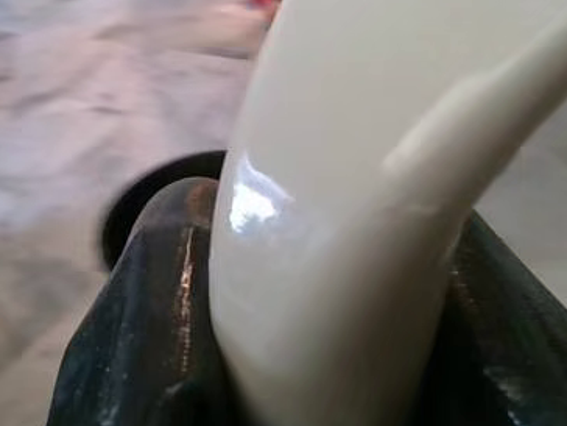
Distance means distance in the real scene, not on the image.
Quick check: how far is the spot at x=435, y=334 from the spot at x=507, y=139? Reply in plain English. Going straight from the spot at x=435, y=334 to the spot at x=507, y=139 covers 2.8 cm.
Is distance camera to the spot at x=503, y=142 smaller than 4.6 cm? no
Distance from camera: which is greater, the spot at x=507, y=139 or the spot at x=116, y=220? Reply in plain English. Of the spot at x=507, y=139 and the spot at x=116, y=220, the more remote from the camera is the spot at x=116, y=220.
Work out how far the spot at x=242, y=342 is from the camera's viewpoint. Reply in plain English. In this image, the depth of the spot at x=242, y=342 is roughly 6.2 cm.
Distance of the spot at x=435, y=334 from the lens? Reply in plain English. The spot at x=435, y=334 appears at a camera distance of 6.7 cm.
I want to know how far the spot at x=232, y=319 is from the camera. Reply in plain English. The distance from the camera to the spot at x=232, y=319 is 6.2 cm.
how far apart the spot at x=242, y=342 and the spot at x=116, y=220
Reply in plain English. A string stretched from the spot at x=242, y=342 to the spot at x=116, y=220 would measure 82.6 cm.
